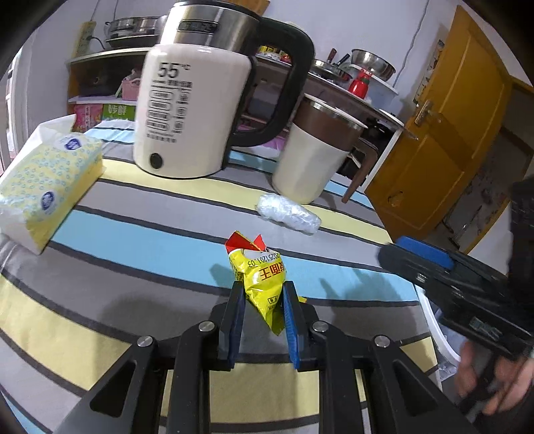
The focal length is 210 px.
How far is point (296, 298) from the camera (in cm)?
10.0
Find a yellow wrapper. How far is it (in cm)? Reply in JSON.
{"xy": [262, 271], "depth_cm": 11.4}
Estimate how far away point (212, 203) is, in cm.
22.0
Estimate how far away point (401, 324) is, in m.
0.187
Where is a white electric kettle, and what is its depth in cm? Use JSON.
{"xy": [197, 80], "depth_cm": 15.4}
